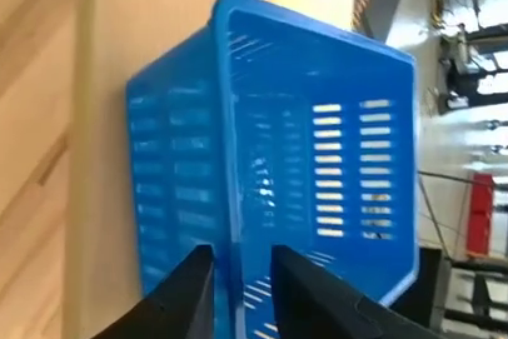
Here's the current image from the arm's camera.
> To aim at the blue basket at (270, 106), where should the TCP go, across and up or down (cm)?
2.1 centimeters right, then 2.3 centimeters up.
> Would the gripper still be short of the blue basket after advancing 7.7 centimeters in the direction it points?
Yes.
